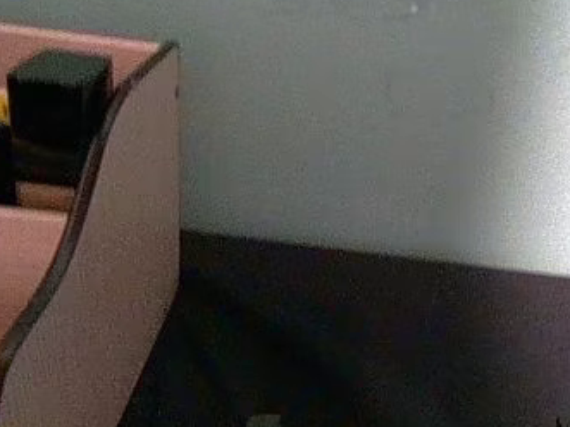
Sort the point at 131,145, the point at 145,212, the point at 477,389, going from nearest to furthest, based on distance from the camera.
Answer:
the point at 131,145
the point at 145,212
the point at 477,389

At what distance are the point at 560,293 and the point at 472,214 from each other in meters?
0.08

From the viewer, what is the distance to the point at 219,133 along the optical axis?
0.43 metres

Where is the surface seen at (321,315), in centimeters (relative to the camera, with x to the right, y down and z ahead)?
(2.0, 5.6, 37.4)

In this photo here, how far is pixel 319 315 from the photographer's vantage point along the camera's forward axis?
374 mm

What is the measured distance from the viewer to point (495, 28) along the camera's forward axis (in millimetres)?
379

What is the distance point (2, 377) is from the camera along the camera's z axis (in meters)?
0.19

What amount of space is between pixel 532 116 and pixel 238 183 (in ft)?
0.63

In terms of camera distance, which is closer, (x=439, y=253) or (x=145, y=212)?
(x=145, y=212)

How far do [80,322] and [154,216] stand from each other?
9.0cm

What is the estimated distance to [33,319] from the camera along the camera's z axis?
0.678 feet

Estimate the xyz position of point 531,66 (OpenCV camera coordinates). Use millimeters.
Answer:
(145, -88, 386)

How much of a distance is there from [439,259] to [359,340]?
0.13 m

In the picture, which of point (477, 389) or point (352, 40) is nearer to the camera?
point (477, 389)

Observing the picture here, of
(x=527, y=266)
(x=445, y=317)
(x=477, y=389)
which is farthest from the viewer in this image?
(x=527, y=266)

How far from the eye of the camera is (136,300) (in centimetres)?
31.0

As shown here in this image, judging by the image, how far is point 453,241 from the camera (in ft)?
1.48

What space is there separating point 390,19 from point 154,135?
0.525ft

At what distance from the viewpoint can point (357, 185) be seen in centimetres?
43.9

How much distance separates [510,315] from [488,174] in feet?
0.31

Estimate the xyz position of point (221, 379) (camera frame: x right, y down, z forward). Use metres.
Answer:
(-0.029, 0.078, 0.326)

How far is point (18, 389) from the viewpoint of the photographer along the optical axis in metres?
0.20
